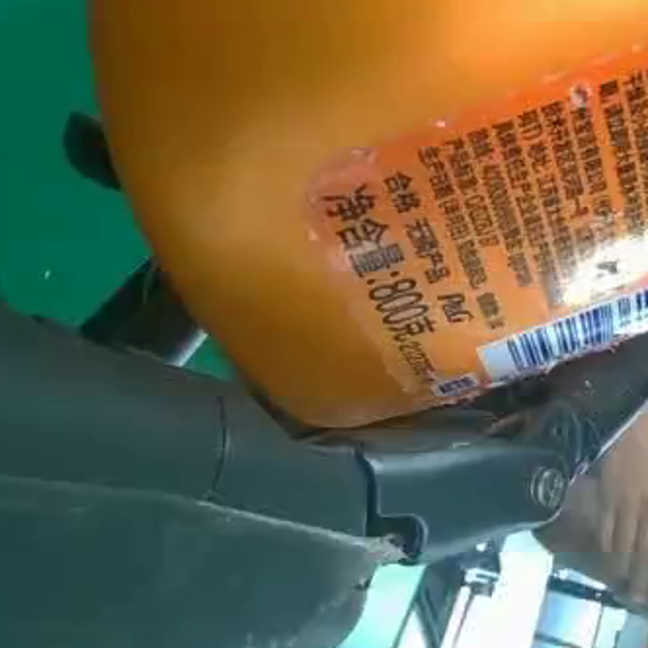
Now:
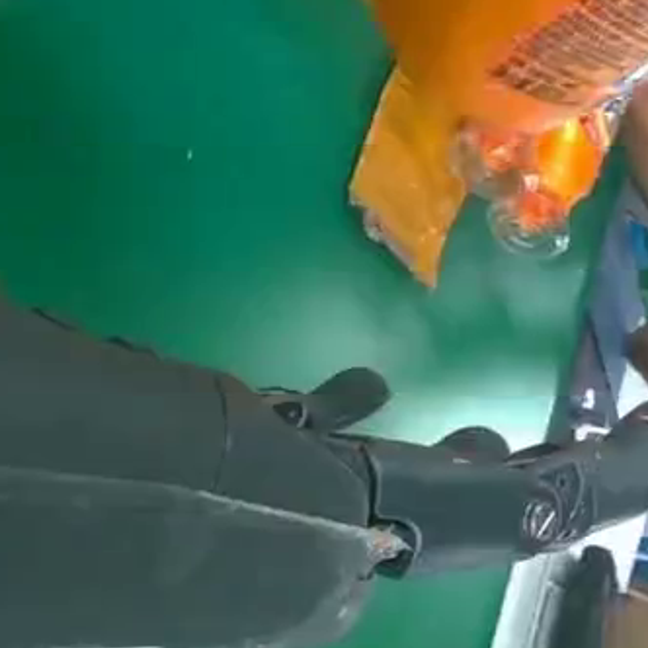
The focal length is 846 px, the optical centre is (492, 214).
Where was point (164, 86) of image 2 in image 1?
[33, 197]
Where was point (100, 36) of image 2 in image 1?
out of view
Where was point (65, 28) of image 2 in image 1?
out of view
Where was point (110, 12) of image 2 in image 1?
out of view
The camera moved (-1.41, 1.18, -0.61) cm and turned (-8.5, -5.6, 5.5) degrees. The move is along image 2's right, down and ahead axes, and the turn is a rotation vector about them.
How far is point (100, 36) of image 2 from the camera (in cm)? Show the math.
Match in image 1: out of view, so can't triangulate
Depth ≈ 31.3 cm
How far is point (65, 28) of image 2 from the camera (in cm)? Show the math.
Match in image 1: out of view, so can't triangulate
Depth ≈ 29.8 cm
